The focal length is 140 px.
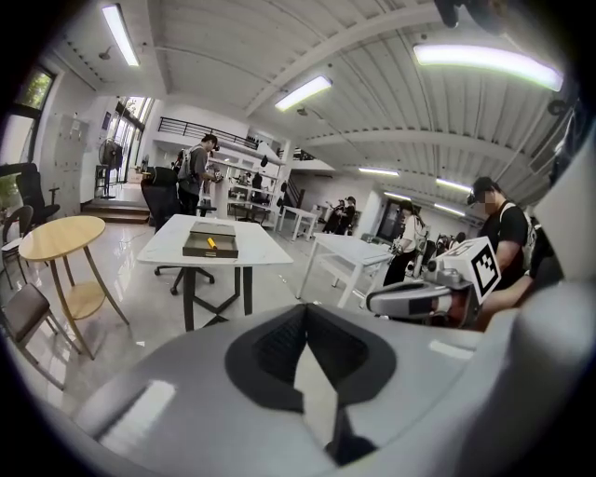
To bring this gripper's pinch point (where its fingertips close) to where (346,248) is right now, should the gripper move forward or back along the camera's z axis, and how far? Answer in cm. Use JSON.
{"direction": "forward", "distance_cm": 108.5}

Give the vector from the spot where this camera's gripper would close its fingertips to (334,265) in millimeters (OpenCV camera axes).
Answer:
(308, 227, 1153)

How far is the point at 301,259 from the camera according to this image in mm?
2620

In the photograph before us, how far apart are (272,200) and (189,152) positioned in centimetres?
245.8

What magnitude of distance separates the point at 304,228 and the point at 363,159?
115.13 inches

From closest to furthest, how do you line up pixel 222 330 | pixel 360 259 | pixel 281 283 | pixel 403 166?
pixel 222 330 < pixel 360 259 < pixel 281 283 < pixel 403 166

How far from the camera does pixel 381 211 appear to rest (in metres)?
5.704

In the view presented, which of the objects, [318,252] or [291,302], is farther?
[318,252]

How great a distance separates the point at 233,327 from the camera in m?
0.064

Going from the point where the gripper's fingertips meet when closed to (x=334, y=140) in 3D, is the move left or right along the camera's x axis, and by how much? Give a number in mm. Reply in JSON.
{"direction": "right", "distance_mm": 853}

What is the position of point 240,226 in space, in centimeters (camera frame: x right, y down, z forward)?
(-47.2, -7.1, 104.5)

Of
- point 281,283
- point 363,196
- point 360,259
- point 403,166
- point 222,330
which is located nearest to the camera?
point 222,330

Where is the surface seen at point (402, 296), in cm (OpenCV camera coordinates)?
(12.4, 7.4, 14.0)

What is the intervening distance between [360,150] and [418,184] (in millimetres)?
2539

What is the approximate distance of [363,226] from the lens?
18.396ft

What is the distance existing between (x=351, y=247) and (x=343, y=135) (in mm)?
2862

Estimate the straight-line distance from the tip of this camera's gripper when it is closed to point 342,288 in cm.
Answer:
211.8

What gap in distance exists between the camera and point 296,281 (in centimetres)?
188.5

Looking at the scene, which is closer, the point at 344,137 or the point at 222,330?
the point at 222,330

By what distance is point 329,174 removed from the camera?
5861mm

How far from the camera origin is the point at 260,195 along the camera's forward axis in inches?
161.22

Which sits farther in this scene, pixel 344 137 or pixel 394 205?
pixel 394 205

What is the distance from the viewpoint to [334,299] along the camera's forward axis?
1.699m

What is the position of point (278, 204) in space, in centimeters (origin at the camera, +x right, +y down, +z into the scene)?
(-58.1, -83.6, 362.7)

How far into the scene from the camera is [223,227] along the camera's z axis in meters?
0.774

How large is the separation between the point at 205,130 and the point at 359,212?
336.30 inches

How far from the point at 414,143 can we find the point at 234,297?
389.9 centimetres
